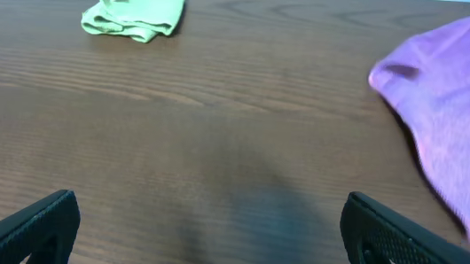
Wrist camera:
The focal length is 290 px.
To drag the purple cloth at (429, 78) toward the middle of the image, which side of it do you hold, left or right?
left
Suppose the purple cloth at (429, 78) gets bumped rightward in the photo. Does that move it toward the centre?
no
